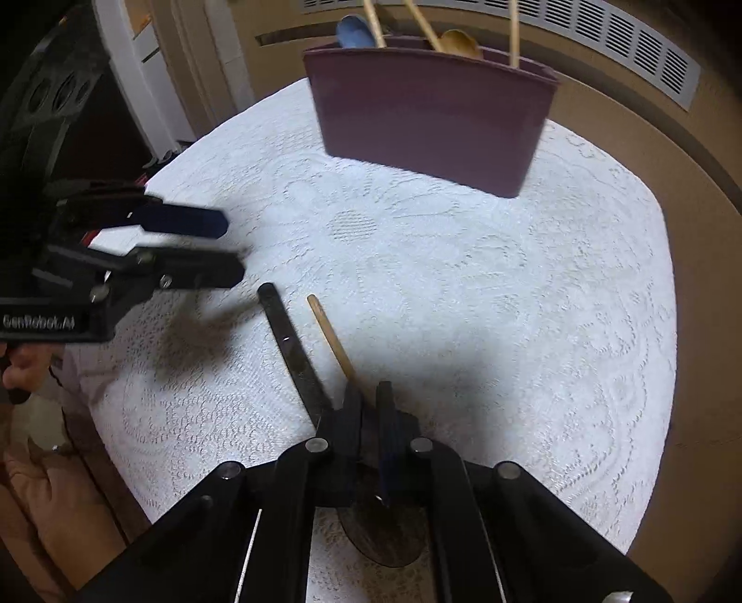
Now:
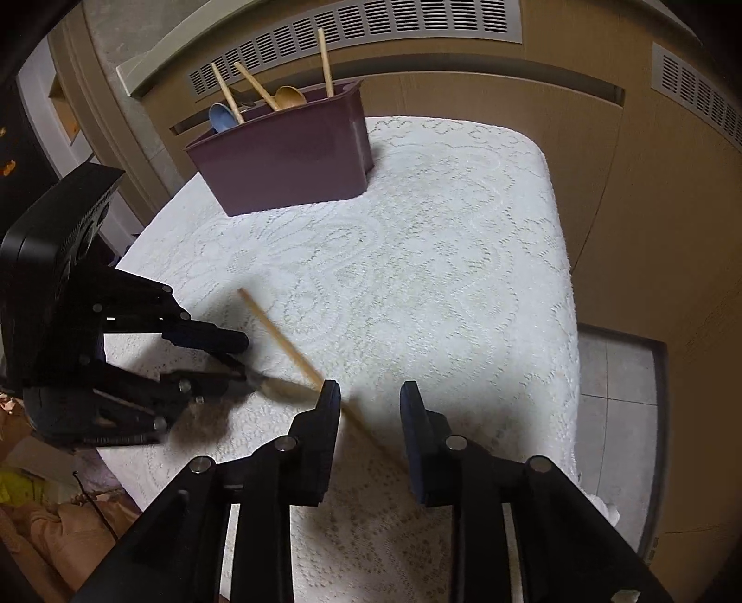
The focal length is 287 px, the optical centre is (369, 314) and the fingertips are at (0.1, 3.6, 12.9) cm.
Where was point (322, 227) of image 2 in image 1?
[470, 224]
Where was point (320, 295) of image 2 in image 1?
[474, 326]
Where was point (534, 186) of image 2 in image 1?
[665, 267]
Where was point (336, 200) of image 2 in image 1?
[484, 192]
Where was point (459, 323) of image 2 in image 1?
[606, 413]
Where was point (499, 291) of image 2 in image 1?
[635, 383]
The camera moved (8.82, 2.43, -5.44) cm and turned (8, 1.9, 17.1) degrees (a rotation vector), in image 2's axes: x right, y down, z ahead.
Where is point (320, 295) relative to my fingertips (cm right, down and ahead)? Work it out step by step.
Same point in image 1: (474, 326)
Lens distortion: small
With the camera's turn undone = (474, 326) rotated by (-8, -1.9, -17.1) degrees = (469, 335)
Parallax in x = 469 - 320 = 149 px
Pixels from centre = 469 - 369 = 100 px
Depth = (focal length × move right - pixels from centre × move ahead) / parallax = (287 × 8.82 - 100 × (-5.44)) / 149 = (2531.34 - (-544)) / 149 = 3075.34 / 149 = 20.6 cm
Right of the camera = (x - centre x) × depth / focal length = (320 - 369) × 20.6 / 287 = -3.5 cm
Down from the camera = (y - centre y) × depth / focal length = (295 - 314) × 20.6 / 287 = -1.4 cm
From the fingertips = (right, down, depth) - fingertips = (-3.5, -1.4, 20.6) - (0.1, 3.6, 12.9) = (-3.6, -5.0, 7.7) cm
Between the fingers? no
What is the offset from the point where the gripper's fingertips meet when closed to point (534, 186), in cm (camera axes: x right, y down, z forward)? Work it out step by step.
Same point in image 1: (665, 267)
Lens distortion: too large to triangulate
Estimated depth ≈ 22.7 cm
Right of the camera ≈ 16.1 cm
Down from the camera ≈ -12.6 cm
From the fingertips = (right, down, depth) - fingertips = (16.1, -12.6, 22.7) - (0.1, 3.6, 12.9) = (16.0, -16.2, 9.8) cm
Between the fingers? no
